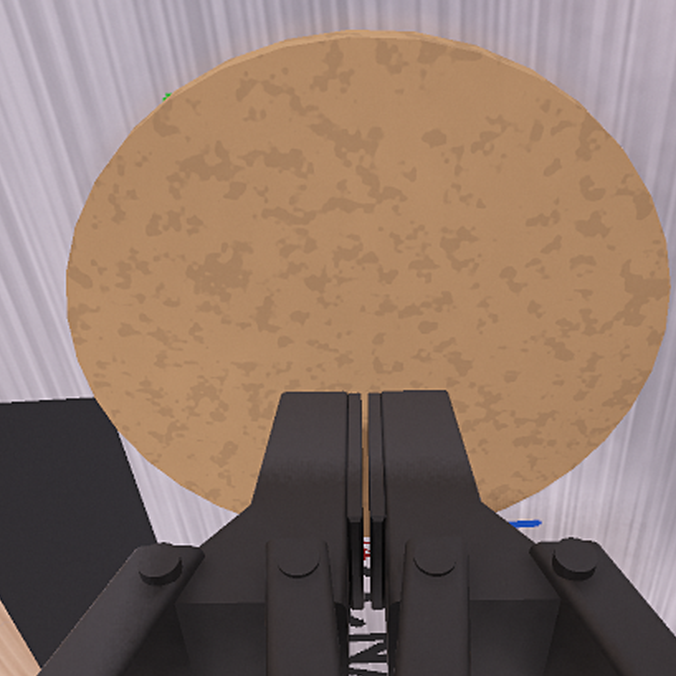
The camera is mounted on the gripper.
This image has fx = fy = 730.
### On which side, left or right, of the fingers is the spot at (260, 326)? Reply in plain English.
I'm going with left.

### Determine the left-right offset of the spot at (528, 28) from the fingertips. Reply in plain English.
I'd say 22 millimeters right.

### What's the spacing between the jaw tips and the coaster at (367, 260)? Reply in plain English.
Around 27 millimeters to the coaster.

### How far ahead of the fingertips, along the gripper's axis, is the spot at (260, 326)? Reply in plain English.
About 17 millimeters.

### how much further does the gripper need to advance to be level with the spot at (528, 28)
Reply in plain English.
The spot at (528, 28): 21 millimeters.

